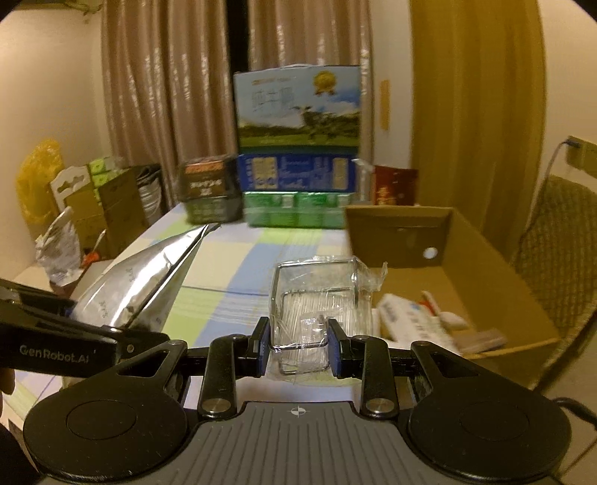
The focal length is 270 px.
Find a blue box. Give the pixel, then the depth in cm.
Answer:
(295, 175), 61.5 cm

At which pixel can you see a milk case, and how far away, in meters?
(299,108), 0.526 meters

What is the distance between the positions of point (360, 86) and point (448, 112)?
34.4 cm

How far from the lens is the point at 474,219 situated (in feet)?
2.577

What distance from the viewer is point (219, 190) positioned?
66.4 cm

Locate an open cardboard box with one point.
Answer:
(481, 254)

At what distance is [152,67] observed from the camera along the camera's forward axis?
4.124 ft

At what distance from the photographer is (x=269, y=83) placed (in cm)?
50.4

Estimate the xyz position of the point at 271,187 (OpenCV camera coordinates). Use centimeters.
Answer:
(-5.8, -16.7, 64.0)

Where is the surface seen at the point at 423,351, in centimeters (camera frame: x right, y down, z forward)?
(4.0, 2.9, 7.8)

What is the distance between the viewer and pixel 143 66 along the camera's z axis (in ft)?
4.139

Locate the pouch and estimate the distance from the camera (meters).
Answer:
[138, 284], 0.154 meters

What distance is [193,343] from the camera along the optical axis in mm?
386

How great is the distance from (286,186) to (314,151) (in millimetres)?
107

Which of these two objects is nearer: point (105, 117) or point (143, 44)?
point (143, 44)

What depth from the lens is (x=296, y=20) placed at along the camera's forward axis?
1.125 metres

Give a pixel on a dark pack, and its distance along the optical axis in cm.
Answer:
[209, 190], 66.3 cm

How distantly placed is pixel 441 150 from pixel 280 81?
499 mm

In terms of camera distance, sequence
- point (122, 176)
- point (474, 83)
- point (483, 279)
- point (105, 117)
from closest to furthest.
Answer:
point (483, 279) < point (474, 83) < point (122, 176) < point (105, 117)

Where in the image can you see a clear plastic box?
[317, 299]

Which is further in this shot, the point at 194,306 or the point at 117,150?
the point at 117,150

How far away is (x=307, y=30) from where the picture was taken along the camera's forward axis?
1.152 metres

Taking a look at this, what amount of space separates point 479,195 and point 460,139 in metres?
0.195
